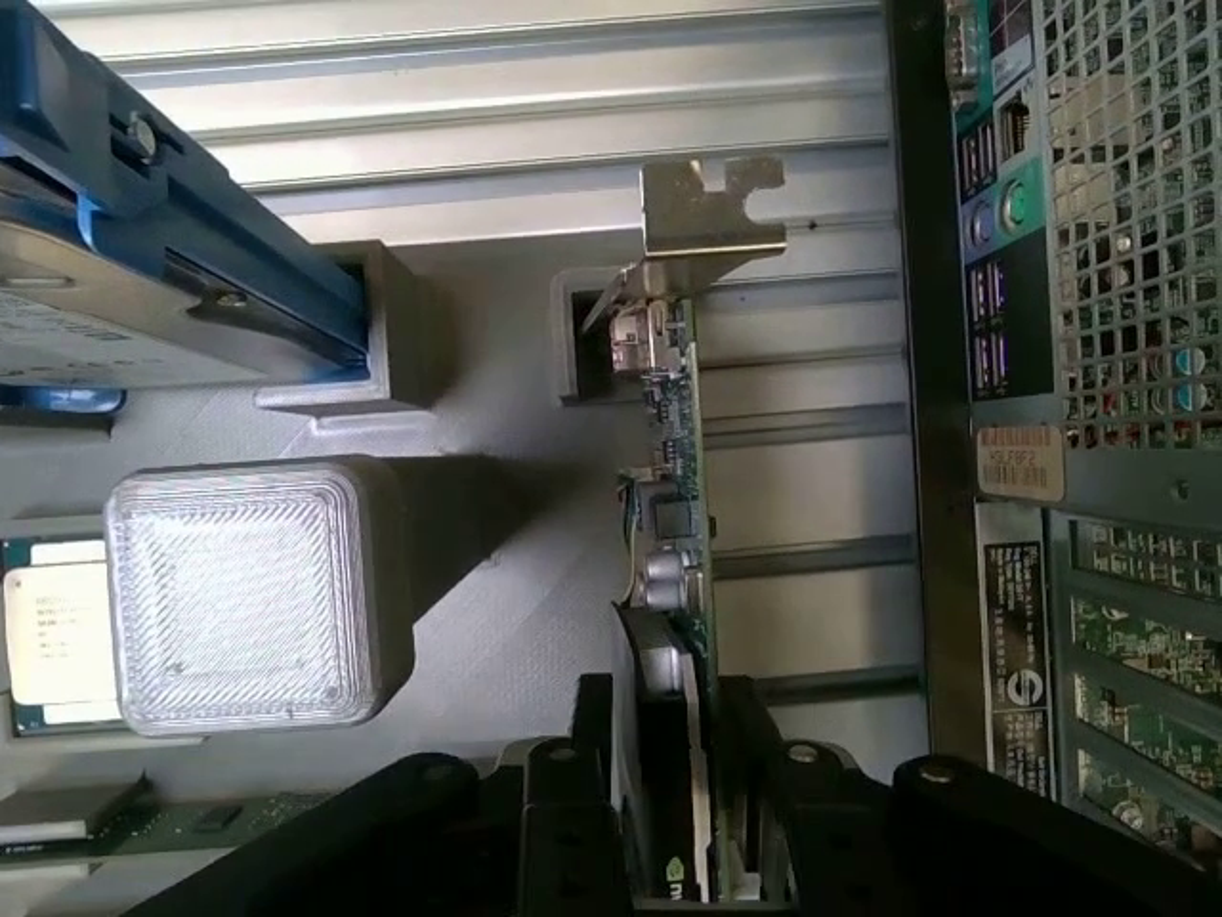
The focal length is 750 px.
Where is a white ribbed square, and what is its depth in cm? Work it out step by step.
Location: (239, 595)
Opposite edges: (253, 464), (270, 729)
Size in the image = √((270 - 253)² + (729 - 464)²) = 266 px
Physical size ≈ 2.7 cm
Depth = focal length · physical size / size in the image = 750 · 2.7 / 266 = 7.6 cm
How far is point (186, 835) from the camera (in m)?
0.197
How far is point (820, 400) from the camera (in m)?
0.223
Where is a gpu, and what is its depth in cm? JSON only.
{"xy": [678, 497], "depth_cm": 15.4}
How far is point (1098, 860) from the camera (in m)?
0.079
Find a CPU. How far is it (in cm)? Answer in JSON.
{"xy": [58, 652], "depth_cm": 20.1}
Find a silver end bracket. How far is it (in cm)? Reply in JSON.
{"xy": [711, 209], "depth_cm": 9.9}
